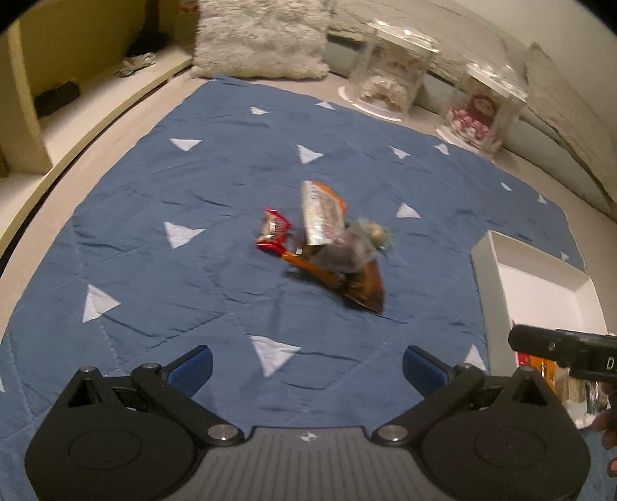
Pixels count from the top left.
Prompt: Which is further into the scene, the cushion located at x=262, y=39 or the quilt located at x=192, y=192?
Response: It's the cushion.

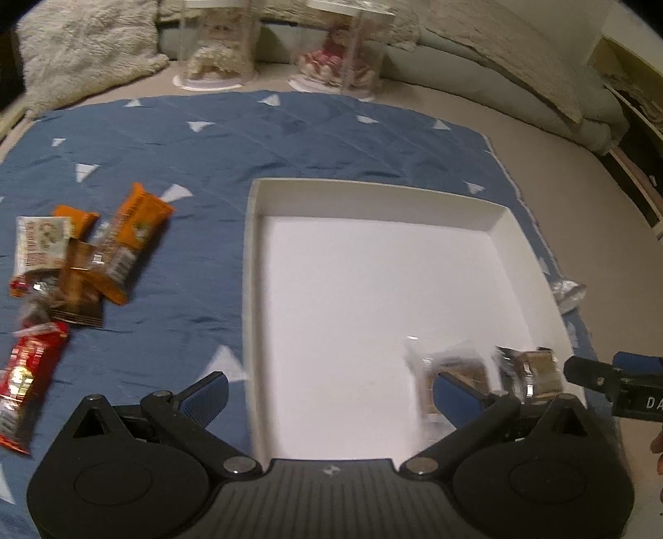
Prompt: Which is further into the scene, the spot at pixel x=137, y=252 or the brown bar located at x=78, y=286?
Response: It's the spot at pixel x=137, y=252.

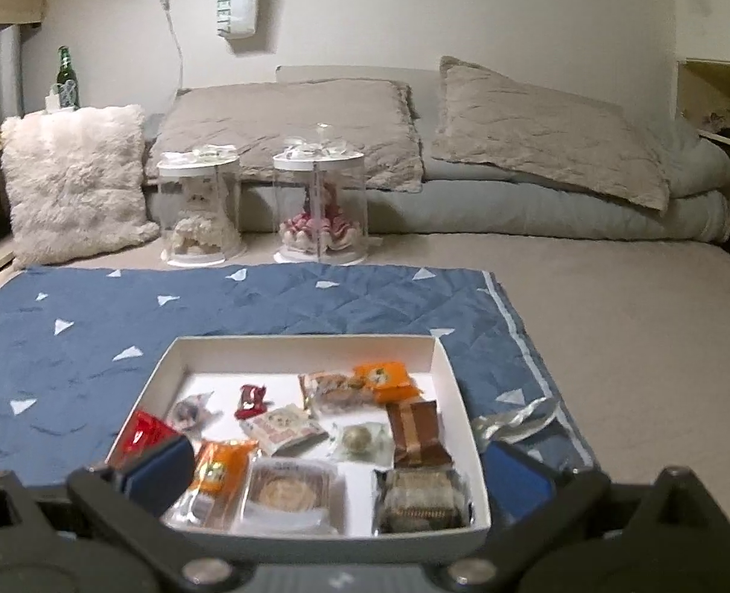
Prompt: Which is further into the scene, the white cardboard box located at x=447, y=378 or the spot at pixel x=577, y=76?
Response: It's the spot at pixel x=577, y=76.

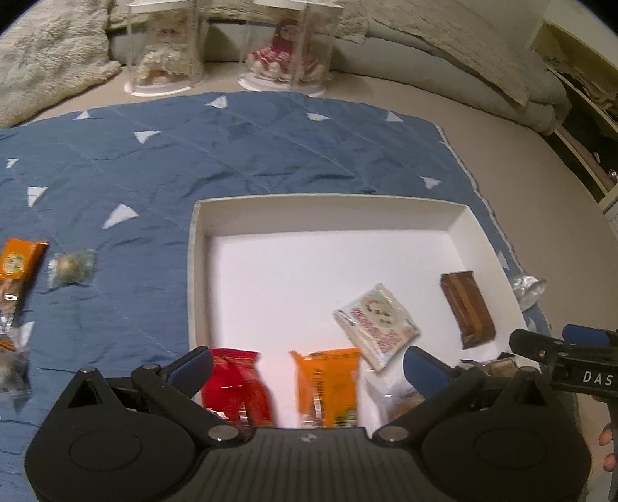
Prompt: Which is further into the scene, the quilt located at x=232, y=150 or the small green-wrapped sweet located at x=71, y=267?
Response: It's the quilt.

